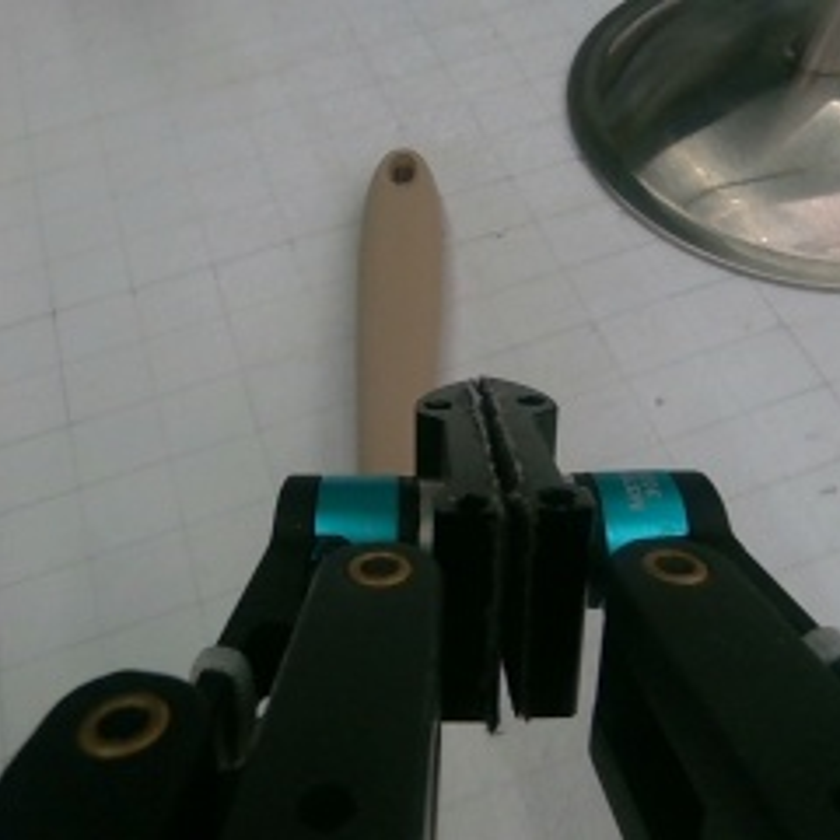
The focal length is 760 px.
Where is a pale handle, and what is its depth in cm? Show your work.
Pixel: (400, 253)
Opposite edges: (357, 311), (438, 314)
Span in the image = √((438 - 357)² + (314 - 311)²) = 81 px
True span ≈ 2.1 cm
Depth = focal length · true span / span in the image = 760 · 2.1 / 81 = 19.7 cm
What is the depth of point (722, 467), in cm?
18.6
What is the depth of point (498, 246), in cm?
22.1
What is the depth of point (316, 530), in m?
0.083
